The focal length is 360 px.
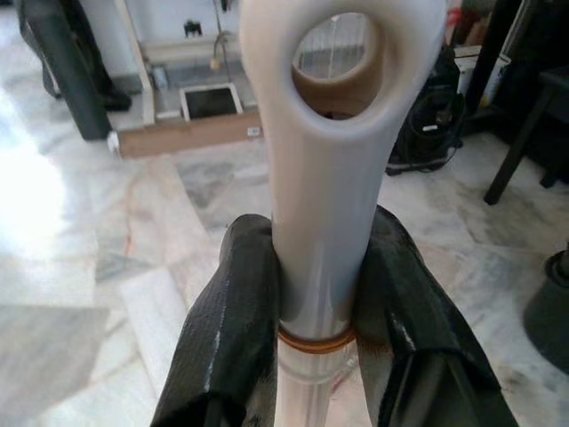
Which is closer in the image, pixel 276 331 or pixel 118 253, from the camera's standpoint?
pixel 276 331

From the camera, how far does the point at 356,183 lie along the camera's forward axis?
62 millimetres

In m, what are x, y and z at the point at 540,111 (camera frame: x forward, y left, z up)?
(1.001, -0.700, 0.277)

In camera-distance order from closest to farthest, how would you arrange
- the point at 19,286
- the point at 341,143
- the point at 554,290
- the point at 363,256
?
the point at 341,143 → the point at 363,256 → the point at 554,290 → the point at 19,286

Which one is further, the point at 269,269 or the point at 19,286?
the point at 19,286

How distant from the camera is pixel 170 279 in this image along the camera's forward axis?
1040 mm

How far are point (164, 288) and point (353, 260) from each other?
1.029 meters

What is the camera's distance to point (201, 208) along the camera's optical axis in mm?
1243

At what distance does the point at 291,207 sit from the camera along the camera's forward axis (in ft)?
0.221

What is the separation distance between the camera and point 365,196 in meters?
0.065

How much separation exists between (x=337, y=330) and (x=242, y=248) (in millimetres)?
34

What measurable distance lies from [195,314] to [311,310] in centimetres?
2.9

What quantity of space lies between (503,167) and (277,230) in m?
1.314

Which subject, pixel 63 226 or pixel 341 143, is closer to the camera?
pixel 341 143

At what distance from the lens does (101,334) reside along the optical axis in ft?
3.028

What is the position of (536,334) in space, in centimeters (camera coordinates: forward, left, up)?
(88.2, -60.6, -29.9)

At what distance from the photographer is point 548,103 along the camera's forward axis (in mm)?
973

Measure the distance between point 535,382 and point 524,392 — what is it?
0.040 metres

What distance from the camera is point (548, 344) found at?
0.853 meters

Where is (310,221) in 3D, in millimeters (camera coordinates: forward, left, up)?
(67, -4, -2)

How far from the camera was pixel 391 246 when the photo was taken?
0.077 metres

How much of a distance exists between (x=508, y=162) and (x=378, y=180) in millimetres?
1296

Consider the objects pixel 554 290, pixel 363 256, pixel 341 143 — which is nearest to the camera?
pixel 341 143
